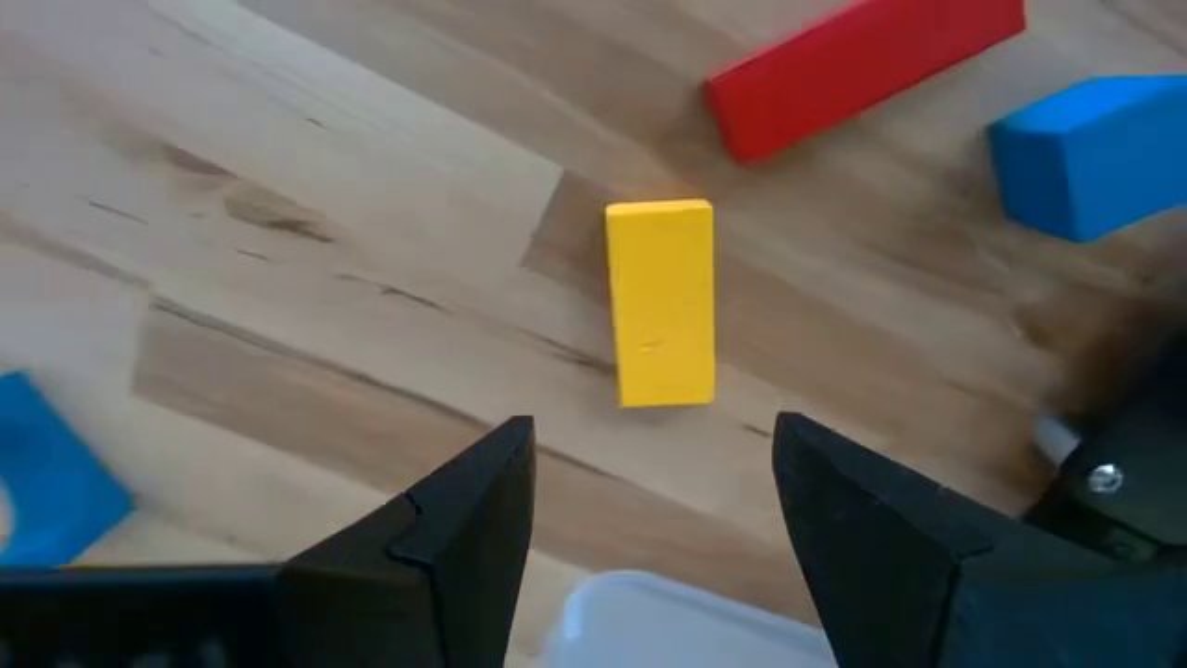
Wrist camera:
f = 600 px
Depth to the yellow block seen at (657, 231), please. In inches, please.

roughly 6.5 in

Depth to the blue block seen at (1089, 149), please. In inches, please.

roughly 5.7 in

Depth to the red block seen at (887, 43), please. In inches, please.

roughly 5.9 in

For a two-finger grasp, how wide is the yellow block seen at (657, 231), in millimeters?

roughly 29 mm

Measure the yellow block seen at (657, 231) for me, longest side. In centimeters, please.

roughly 6.1 cm

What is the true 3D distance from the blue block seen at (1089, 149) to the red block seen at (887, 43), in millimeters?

roughly 55 mm

